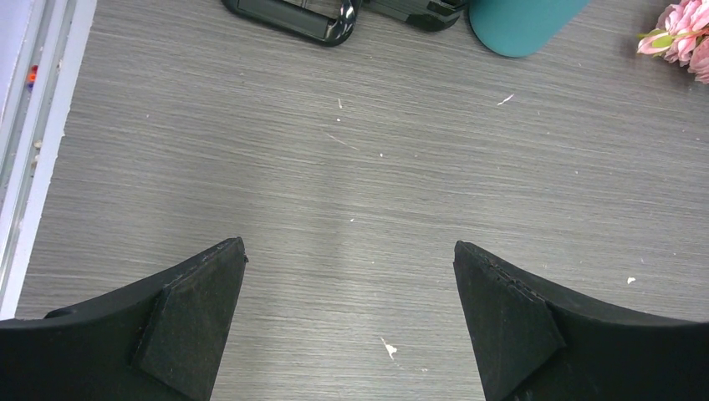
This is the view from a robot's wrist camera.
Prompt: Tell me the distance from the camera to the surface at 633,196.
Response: 16 inches

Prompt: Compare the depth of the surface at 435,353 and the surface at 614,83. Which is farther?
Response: The surface at 614,83

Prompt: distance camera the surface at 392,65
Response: 15 inches

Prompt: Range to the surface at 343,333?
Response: 13 inches

